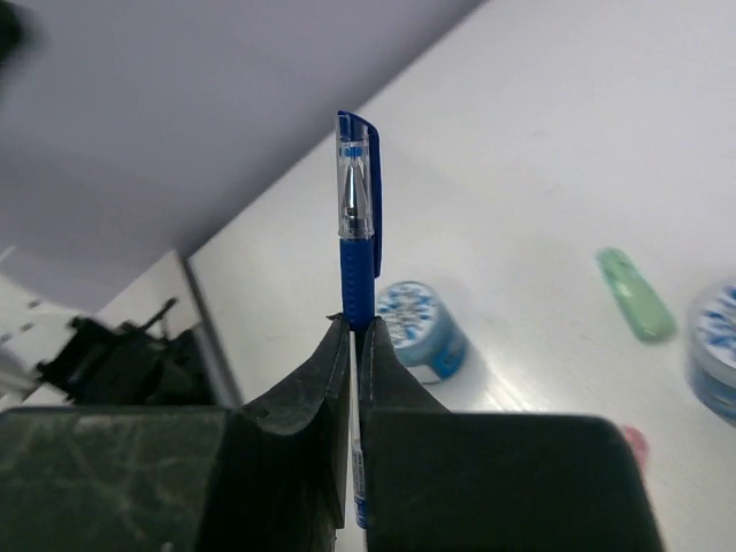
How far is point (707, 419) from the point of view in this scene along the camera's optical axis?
11.23 inches

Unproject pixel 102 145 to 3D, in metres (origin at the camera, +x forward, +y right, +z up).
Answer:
(0.606, -0.373, 0.173)

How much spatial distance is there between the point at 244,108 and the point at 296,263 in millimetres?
275

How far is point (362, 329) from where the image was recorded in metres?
0.135

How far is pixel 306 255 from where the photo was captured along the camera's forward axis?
56.5 cm

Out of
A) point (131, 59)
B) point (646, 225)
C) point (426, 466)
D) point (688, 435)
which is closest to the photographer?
point (426, 466)

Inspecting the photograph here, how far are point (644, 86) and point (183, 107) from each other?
0.578 metres

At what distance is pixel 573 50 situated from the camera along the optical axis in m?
0.551

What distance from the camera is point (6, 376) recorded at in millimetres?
653

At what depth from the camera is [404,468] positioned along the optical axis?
31 millimetres

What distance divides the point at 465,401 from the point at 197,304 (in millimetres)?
405

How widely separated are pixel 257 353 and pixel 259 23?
45.5 centimetres

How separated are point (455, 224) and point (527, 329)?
148 millimetres

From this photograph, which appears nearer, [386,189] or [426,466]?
[426,466]

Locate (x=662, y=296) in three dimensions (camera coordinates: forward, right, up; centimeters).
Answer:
(34.0, 21.7, -1.8)

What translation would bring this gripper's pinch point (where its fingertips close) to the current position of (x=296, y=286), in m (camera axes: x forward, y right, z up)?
(0.391, -0.092, 0.002)

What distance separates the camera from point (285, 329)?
1.668 feet

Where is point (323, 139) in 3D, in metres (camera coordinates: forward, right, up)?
(0.759, -0.091, 0.224)

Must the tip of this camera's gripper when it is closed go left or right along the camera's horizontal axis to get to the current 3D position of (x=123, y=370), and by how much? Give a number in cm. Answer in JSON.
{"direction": "left", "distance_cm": 22.5}

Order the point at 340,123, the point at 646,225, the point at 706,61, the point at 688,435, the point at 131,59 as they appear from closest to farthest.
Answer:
the point at 340,123 → the point at 688,435 → the point at 646,225 → the point at 706,61 → the point at 131,59

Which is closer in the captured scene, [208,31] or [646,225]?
[646,225]

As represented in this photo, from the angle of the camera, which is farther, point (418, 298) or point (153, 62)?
point (153, 62)

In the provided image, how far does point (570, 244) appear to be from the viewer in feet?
1.317

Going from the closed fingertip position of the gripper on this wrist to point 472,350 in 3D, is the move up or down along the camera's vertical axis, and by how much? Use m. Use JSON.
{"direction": "down", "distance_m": 0.048}

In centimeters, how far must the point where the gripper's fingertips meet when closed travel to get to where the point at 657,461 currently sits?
25.0

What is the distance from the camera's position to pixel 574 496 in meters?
0.030

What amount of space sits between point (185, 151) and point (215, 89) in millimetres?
100
